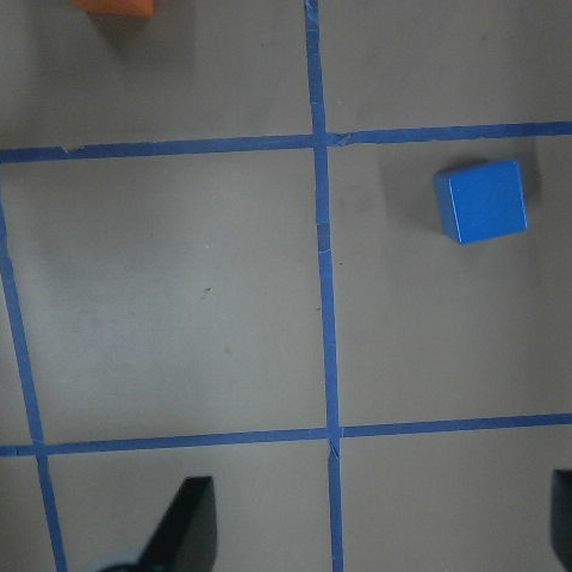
1. For a two-finger grasp, how wide is the blue block? A rough figure will do.
59 mm.
